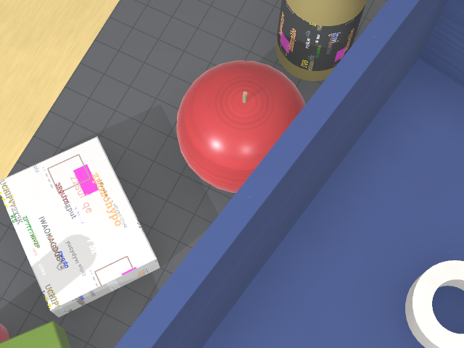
What's the depth to the box at (77, 227)? Roughly is fine.

46 cm

What's the depth to point (177, 217)? Roughly is fine.

49 cm

What's the depth to point (262, 283)? Roughly is fine.

47 cm

What's the depth to point (251, 306)? Roughly is fine.

47 cm

What's the depth to point (284, 344)? Roughly is fine.

46 cm

What's the depth to point (214, 340)? Roughly is fine.

46 cm

In three-dimensional space, how far apart are the box at (77, 227) and point (160, 330)? Roughly is fine.

18 cm

Find the distance between point (141, 73) and the camera. Roughly is fine.

52 cm

